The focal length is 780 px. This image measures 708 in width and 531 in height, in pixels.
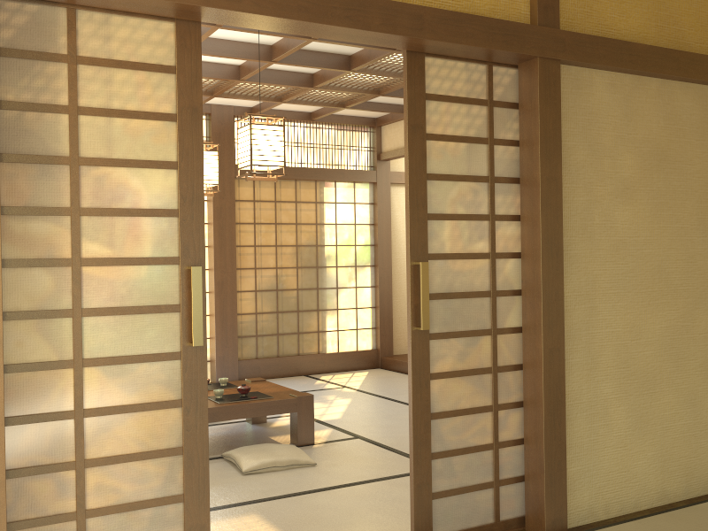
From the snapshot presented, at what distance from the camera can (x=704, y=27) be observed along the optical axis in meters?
4.27

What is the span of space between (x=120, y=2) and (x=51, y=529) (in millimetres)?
1868

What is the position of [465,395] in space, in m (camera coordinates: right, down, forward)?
(0.52, 0.60, 3.64)

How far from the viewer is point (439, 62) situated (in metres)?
3.57

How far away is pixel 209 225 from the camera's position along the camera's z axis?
8494mm

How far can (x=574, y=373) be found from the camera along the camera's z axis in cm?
379

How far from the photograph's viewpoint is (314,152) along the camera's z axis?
9.08m

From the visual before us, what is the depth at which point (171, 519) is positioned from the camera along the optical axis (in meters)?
2.97

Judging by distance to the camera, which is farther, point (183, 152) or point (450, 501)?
point (450, 501)

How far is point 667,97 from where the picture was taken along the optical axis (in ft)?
13.5

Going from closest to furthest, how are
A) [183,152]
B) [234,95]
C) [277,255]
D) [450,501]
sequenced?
[183,152] → [450,501] → [234,95] → [277,255]

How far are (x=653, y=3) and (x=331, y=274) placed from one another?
221 inches

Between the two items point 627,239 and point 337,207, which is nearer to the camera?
point 627,239

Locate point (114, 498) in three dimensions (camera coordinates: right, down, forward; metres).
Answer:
(-0.87, 0.85, 2.87)

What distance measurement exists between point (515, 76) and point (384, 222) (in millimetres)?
5668

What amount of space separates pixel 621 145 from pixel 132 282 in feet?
8.21

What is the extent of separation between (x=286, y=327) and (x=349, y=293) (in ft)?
2.93

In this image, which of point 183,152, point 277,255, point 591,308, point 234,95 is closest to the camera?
point 183,152

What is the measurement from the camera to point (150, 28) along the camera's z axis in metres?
2.93

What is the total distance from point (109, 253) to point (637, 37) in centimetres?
284

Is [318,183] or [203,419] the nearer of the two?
[203,419]

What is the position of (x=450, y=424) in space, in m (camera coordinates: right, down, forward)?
(0.44, 0.73, 3.59)

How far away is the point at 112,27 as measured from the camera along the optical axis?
113 inches
